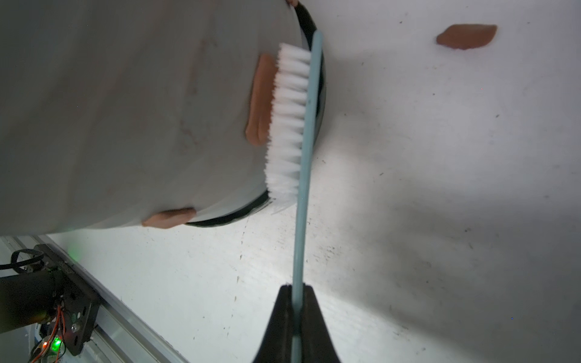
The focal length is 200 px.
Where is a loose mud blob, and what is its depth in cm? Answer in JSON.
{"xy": [466, 36], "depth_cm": 13.9}
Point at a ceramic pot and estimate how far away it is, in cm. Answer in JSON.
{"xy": [126, 110], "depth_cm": 5.9}
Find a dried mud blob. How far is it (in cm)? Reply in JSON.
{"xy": [259, 101], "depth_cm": 9.5}
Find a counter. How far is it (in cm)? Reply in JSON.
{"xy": [439, 188], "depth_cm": 13.5}
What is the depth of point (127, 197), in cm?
7.3
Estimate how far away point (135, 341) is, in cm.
22.5
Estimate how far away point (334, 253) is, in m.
0.155
